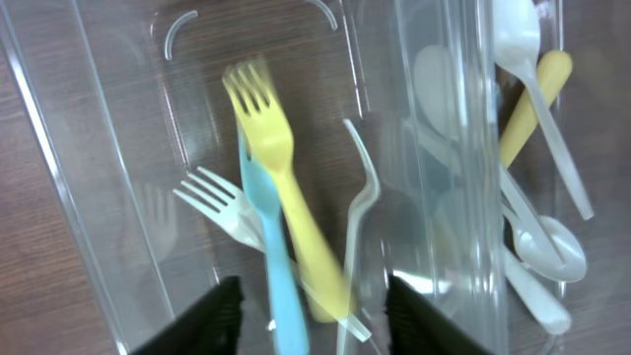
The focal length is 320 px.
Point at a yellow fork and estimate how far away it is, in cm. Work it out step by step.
Location: (259, 113)
Opposite edges: (240, 63), (339, 319)
Apparent span = √((339 − 240)² + (319 − 63)²) = 274 px
True span ≈ 16.8 cm
Depth = focal length × true span / apparent span = 320 × 16.8 / 274 = 19.6 cm
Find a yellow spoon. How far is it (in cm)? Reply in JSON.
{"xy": [555, 63], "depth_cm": 19.4}
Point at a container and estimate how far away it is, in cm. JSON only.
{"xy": [130, 109], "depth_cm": 18.3}
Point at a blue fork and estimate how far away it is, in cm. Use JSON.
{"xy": [281, 276], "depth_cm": 19.7}
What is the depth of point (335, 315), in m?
0.204
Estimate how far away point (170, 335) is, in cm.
6.1
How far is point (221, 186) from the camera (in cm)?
19.8
